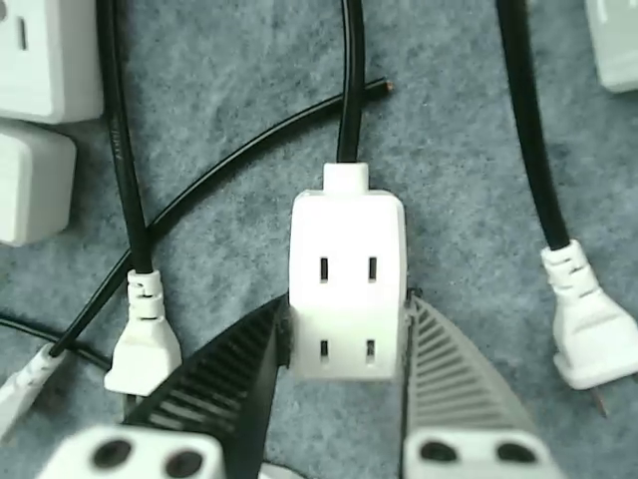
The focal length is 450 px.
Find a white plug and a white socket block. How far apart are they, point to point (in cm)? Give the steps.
White plug: at (349, 269), depth: about 11.0 cm
White socket block: at (36, 157), depth: about 11.5 cm
Offset in the image plane: about 8.4 cm
Depth offset = 11.5 - 11.0 = 0.5 cm
Total distance = sqrt(offset in the image plane^2 + depth offset^2) = sqrt(8.4^2 + 0.5^2) = 8.4 cm
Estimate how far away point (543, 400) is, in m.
0.137
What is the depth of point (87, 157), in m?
0.132
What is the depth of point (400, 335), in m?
0.113
